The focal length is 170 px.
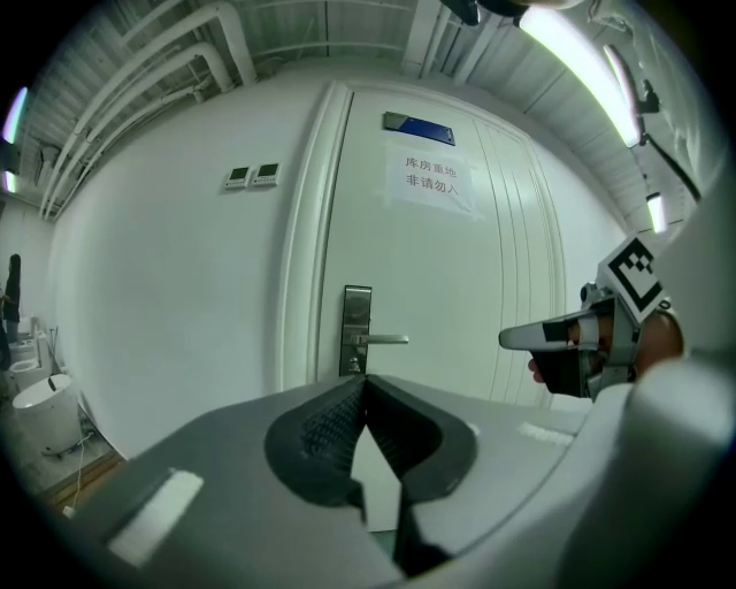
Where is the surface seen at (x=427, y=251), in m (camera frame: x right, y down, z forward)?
(0.164, -0.118, 0.461)

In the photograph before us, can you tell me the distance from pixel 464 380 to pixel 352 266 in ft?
1.518

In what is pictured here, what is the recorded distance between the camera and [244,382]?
393mm

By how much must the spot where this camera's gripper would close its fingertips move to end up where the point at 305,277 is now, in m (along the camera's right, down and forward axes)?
(-0.166, -0.094, 0.312)

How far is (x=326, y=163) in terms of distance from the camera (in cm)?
44.7

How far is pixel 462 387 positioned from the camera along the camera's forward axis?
0.448 meters

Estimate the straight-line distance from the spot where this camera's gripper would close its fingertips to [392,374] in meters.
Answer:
0.363

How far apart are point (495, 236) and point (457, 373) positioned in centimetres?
45.6

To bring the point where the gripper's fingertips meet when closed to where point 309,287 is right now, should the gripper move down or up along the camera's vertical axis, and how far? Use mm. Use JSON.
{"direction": "up", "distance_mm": 71}

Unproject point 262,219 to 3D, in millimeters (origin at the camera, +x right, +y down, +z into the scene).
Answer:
(-299, -212, 428)

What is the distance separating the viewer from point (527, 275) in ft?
1.618

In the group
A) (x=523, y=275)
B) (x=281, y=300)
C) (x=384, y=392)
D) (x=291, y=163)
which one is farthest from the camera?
(x=523, y=275)

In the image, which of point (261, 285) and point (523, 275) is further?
point (523, 275)

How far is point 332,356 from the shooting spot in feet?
1.379

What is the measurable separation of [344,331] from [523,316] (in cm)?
60.0

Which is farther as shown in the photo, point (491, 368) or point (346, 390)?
point (491, 368)

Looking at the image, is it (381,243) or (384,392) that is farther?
(381,243)

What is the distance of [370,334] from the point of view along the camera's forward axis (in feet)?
1.421

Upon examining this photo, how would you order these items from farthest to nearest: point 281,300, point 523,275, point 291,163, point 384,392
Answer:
1. point 523,275
2. point 291,163
3. point 281,300
4. point 384,392

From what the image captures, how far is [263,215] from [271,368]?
42.2 cm

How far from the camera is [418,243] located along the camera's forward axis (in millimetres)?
460

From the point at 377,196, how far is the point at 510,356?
661 millimetres

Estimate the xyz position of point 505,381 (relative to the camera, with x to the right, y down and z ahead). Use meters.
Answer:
(0.464, 0.297, 0.461)

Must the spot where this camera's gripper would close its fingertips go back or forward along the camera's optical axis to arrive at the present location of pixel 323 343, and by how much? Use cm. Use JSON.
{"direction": "forward", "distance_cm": 31.1}

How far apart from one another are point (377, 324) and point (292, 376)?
0.258 metres

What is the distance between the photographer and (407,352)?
0.439 m

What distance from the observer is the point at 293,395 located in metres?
0.071
